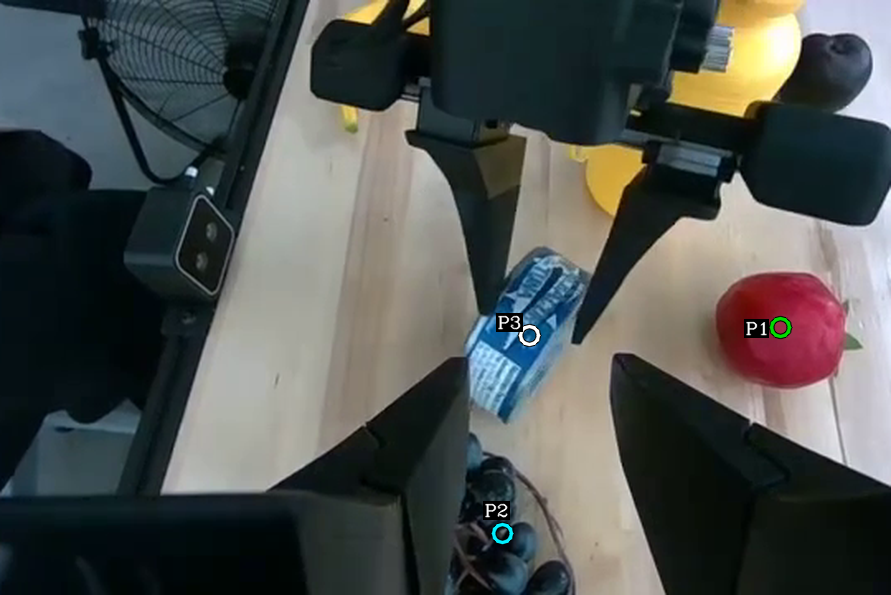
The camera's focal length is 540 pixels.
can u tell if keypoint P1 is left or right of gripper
Right.
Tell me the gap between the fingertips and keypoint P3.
12.1 cm.
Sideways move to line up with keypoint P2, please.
1.0 cm to the left.
